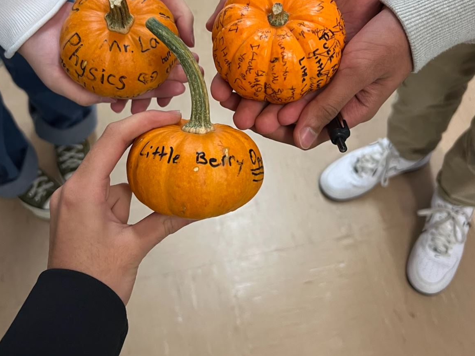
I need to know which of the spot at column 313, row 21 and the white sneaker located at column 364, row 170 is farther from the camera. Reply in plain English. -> Farther: the white sneaker located at column 364, row 170
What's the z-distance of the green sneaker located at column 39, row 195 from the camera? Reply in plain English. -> Estimated at 1.384m.
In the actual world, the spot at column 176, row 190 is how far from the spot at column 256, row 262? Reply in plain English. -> Looks like 0.575m.
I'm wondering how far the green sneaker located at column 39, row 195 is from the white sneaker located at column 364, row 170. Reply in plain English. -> Best guess: 0.727m.
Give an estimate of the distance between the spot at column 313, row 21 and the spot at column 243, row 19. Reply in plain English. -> Roughly 0.106m.
